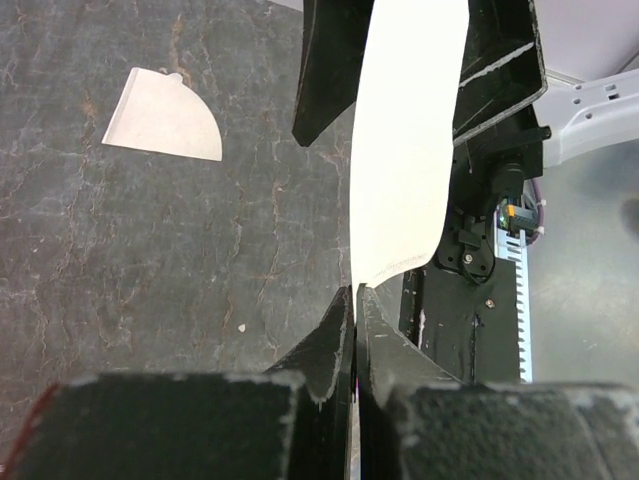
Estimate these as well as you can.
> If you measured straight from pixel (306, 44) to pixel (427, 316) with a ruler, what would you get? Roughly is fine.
Roughly 0.30 metres in a straight line.
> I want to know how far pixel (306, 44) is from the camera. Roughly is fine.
Close to 0.24 metres.
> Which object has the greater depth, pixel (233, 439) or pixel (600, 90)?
It would be pixel (600, 90).
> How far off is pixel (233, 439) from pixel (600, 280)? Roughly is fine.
approx 0.59 metres
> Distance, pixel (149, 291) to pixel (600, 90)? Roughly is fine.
~0.45 metres
